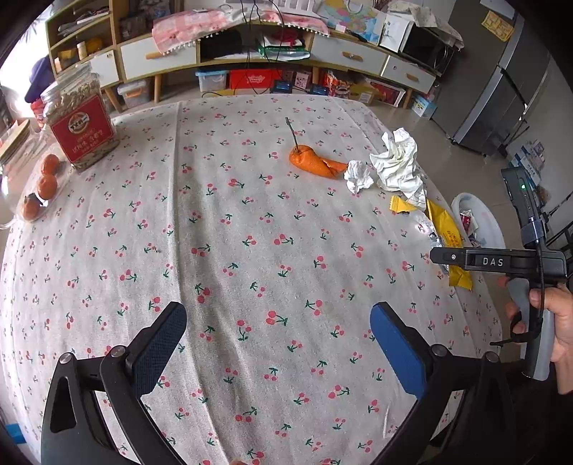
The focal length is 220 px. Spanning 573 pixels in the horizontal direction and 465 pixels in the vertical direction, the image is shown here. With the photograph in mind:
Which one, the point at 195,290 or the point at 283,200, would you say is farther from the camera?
the point at 283,200

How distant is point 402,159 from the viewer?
230 millimetres

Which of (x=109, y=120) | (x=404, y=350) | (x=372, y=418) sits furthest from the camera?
(x=109, y=120)

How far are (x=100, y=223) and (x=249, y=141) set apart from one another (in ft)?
0.71

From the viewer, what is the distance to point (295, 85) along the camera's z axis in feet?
3.42

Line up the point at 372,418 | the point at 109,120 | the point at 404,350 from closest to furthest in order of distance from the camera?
the point at 404,350, the point at 372,418, the point at 109,120

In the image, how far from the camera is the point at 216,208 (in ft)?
0.72

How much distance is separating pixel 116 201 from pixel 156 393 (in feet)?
0.68

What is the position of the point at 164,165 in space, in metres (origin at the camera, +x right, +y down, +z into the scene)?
(-0.143, -0.094, 0.233)

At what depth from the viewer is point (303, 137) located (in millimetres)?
293

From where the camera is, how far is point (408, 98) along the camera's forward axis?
114.7 centimetres

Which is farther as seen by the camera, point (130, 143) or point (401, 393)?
point (130, 143)

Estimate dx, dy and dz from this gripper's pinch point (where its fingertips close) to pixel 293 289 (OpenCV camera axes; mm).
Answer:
(12, 8, 61)

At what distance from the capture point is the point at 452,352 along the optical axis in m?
0.17

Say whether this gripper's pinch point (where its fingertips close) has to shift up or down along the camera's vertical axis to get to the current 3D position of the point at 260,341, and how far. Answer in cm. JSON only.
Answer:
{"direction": "down", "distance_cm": 4.7}

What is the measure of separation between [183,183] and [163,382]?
20.2cm

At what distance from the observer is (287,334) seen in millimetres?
171

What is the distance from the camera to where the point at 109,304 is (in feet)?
0.50

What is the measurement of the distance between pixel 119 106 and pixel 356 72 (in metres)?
1.42

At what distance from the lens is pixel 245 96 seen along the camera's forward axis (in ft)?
1.10

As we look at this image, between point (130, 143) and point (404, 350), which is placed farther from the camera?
point (130, 143)

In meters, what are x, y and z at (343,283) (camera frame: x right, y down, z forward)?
(0.060, 0.040, 0.200)

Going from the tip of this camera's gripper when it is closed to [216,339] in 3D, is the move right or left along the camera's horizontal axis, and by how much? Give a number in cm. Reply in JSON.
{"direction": "left", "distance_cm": 5.1}

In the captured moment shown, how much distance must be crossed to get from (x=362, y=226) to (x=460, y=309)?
175 mm

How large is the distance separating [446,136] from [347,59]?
1.00 meters

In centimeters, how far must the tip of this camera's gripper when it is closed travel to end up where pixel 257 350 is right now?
6.4

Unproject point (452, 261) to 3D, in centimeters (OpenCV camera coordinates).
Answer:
(16.2, 1.9, 15.9)
